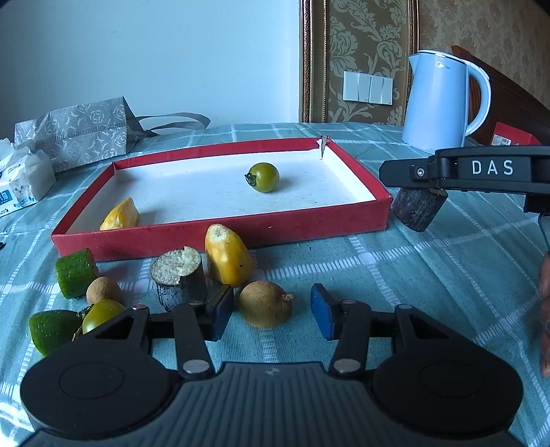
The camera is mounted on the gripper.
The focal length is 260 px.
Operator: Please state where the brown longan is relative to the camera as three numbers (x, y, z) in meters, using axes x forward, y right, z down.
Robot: (0.141, -0.004, 0.042)
